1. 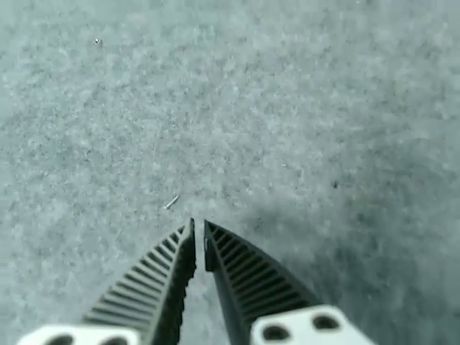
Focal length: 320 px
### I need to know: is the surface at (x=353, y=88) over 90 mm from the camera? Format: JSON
{"estimate": true}

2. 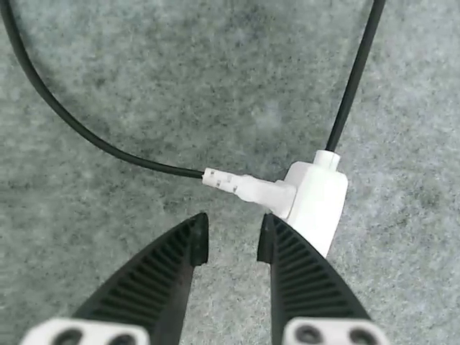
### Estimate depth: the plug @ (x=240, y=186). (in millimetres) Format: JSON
{"estimate_mm": 138}

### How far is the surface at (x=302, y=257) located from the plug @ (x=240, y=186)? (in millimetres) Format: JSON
{"estimate_mm": 45}

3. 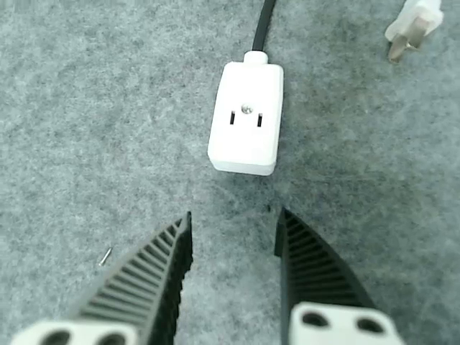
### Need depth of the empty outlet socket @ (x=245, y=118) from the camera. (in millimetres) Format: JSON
{"estimate_mm": 139}

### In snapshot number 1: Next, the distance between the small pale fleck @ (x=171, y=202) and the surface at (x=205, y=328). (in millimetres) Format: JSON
{"estimate_mm": 63}

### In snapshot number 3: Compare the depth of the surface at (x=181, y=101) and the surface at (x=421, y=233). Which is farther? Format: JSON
{"estimate": "surface at (x=181, y=101)"}

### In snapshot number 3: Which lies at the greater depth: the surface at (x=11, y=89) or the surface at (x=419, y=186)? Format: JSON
{"estimate": "surface at (x=11, y=89)"}

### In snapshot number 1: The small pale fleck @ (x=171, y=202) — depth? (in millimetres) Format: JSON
{"estimate_mm": 173}

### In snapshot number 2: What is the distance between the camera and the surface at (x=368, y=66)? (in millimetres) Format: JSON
{"estimate_mm": 156}

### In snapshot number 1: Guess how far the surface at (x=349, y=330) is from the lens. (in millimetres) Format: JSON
{"estimate_mm": 70}

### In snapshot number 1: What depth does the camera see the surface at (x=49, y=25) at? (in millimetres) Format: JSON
{"estimate_mm": 243}

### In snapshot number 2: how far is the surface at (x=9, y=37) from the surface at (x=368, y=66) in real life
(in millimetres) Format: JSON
{"estimate_mm": 159}

